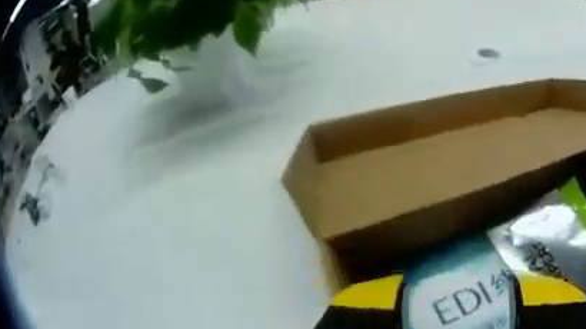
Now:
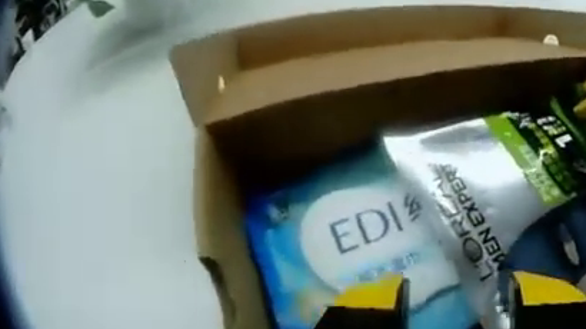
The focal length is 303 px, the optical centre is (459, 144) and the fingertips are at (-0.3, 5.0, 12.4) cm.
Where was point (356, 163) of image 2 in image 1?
[449, 250]
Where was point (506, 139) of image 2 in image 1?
[579, 210]
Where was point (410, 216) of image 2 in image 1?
[497, 291]
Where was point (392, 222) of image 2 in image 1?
[483, 297]
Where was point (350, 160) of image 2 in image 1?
[444, 248]
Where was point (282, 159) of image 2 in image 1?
[382, 251]
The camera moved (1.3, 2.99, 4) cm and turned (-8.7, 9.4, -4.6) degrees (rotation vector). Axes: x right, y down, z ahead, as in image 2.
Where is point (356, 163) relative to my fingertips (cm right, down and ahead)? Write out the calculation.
In image 1: (449, 250)
Lens distortion: too large to triangulate
Depth ≈ 16.4 cm
Right of the camera ≈ -5.8 cm
Down from the camera ≈ 1.1 cm
Offset = (right, down, depth) - fingertips = (-5.8, 1.1, 16.4) - (-0.3, 5.0, 12.4) = (-5.5, -3.9, 4.0) cm
If I closed now, would that point be between the fingertips? no
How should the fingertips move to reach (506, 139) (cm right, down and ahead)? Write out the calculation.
In image 1: (579, 210)
Lens distortion: too large to triangulate
Depth ≈ 18.1 cm
Right of the camera = (x - centre x) · depth / focal length = (506 - 459) · 18.1 / 303 = 2.8 cm
Down from the camera = (y - centre y) · depth / focal length = (139 - 144) · 18.1 / 303 = -0.3 cm
Offset = (right, down, depth) - fingertips = (2.8, -0.3, 18.1) - (-0.3, 5.0, 12.4) = (3.1, -5.3, 5.7) cm
If I closed now, would that point be between the fingertips? no
